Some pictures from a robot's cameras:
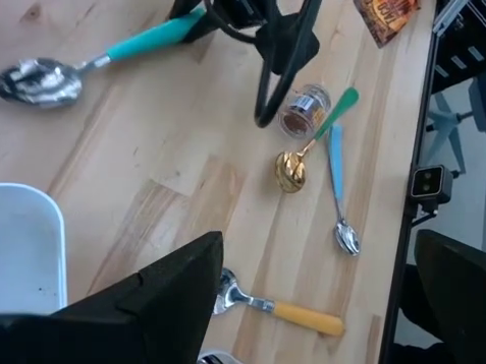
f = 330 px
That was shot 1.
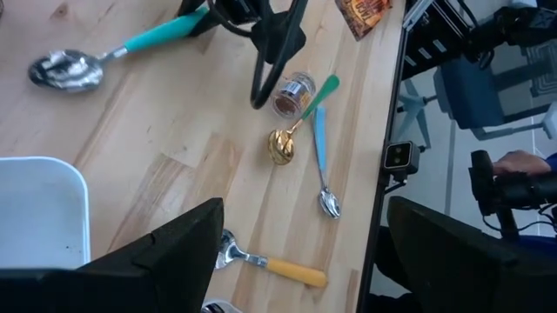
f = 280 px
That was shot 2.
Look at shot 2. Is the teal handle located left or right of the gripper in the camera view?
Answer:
left
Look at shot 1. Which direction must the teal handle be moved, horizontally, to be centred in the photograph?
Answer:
right
